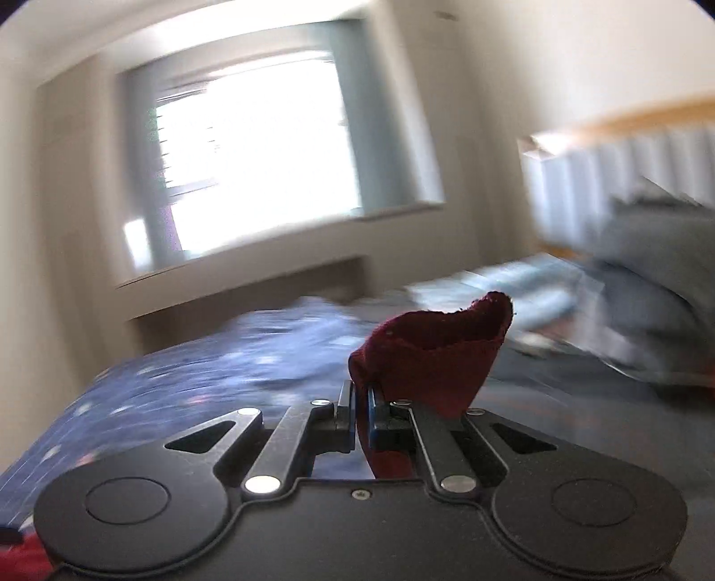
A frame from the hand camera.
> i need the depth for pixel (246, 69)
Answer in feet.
The camera is 6.0 ft from pixel (246, 69).
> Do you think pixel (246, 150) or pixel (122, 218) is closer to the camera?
Pixel (122, 218) sits closer.
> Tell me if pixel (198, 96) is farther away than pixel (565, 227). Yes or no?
yes
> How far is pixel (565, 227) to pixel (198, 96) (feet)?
About 8.0 ft.
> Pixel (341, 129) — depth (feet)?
About 6.8 ft from the camera.
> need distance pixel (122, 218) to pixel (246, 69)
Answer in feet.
4.5 ft or so.
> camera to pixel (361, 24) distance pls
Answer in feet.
Depth: 6.0 ft.
